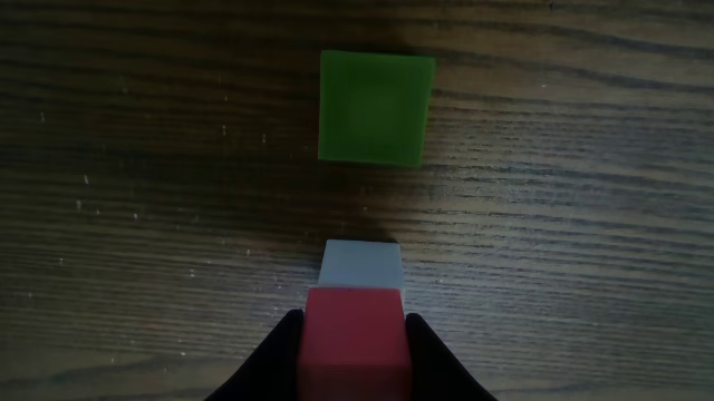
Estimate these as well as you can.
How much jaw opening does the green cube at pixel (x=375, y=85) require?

1.0in

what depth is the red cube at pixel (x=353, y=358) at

3.0in

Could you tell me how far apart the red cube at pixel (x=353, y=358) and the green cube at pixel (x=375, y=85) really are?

2.4in

